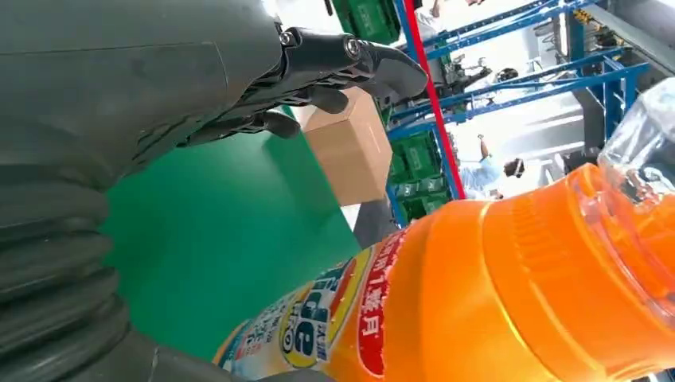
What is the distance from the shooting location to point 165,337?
366 millimetres

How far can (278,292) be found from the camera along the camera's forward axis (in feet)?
1.806

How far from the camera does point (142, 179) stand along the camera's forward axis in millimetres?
374

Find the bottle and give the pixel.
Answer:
(493, 294)
